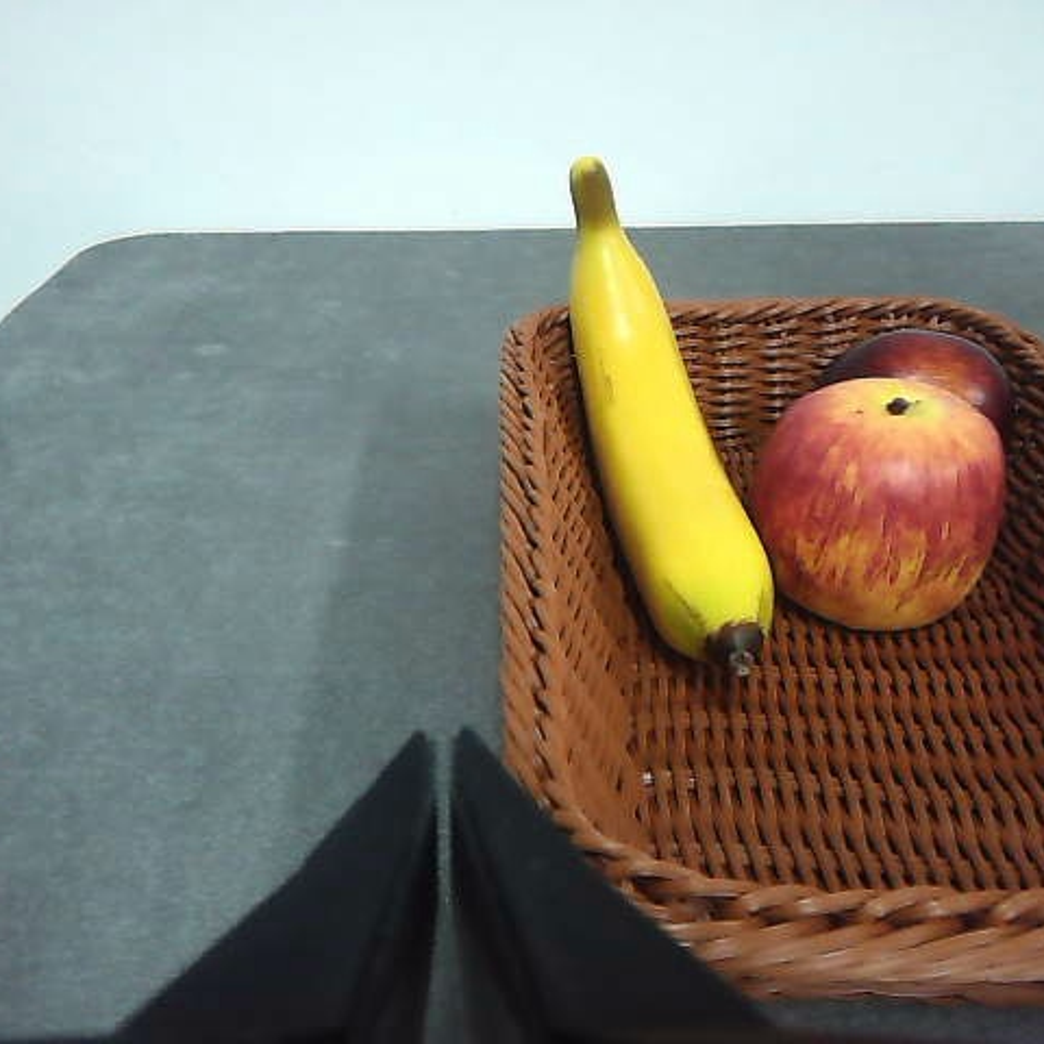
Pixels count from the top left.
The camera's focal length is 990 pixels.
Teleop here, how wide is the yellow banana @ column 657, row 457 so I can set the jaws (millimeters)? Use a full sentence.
To fit around the yellow banana @ column 657, row 457, the fingers should spread 37 millimeters.
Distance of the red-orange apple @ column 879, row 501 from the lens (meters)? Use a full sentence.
The red-orange apple @ column 879, row 501 lies at roughly 0.275 meters from the camera.
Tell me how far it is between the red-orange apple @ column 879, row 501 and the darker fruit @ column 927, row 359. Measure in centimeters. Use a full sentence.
A straight line from the red-orange apple @ column 879, row 501 to the darker fruit @ column 927, row 359 would be 8.2 centimeters long.
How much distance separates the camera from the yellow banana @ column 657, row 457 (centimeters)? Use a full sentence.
In this image, the depth of the yellow banana @ column 657, row 457 is roughly 31.5 centimeters.
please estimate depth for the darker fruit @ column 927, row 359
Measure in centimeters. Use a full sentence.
Seen from the camera, the darker fruit @ column 927, row 359 lies at a depth of 32.8 centimeters.
